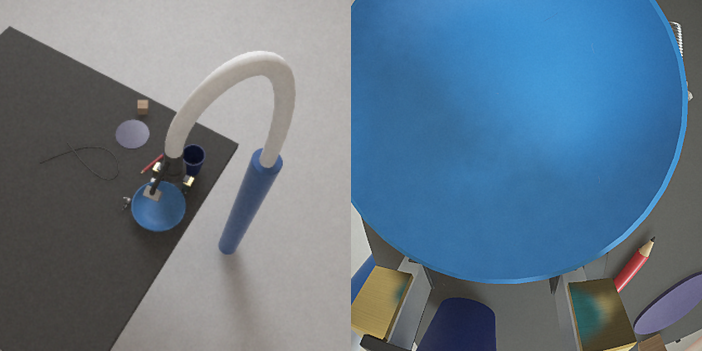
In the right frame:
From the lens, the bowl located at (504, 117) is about 8 centimeters away.
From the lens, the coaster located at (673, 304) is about 14 centimeters away.
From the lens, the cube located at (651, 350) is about 16 centimeters away.
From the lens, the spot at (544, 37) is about 7 centimeters away.
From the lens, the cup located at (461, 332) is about 10 centimeters away.
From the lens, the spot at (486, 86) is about 8 centimeters away.
